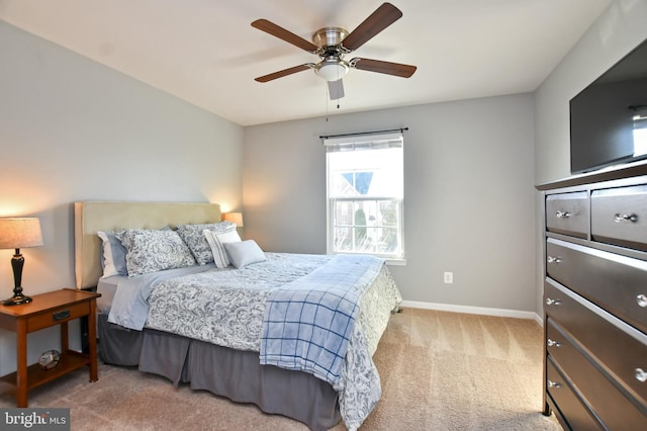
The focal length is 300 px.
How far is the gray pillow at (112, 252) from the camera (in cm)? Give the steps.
Edges: (109, 232), (114, 276)
Actual size ≈ 36.5 cm
Size in pixels = √((114 − 109)² + (276 − 232)²) = 44 px
Distance = focal length × actual size / size in pixels = 300 × 36.5 / 44 = 248.9 cm
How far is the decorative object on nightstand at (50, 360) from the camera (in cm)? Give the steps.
Edges: (38, 359), (59, 359)
Actual size ≈ 14.4 cm
Size in pixels = 59 − 38 = 21 px
Distance = focal length × actual size / size in pixels = 300 × 14.4 / 21 = 205.7 cm
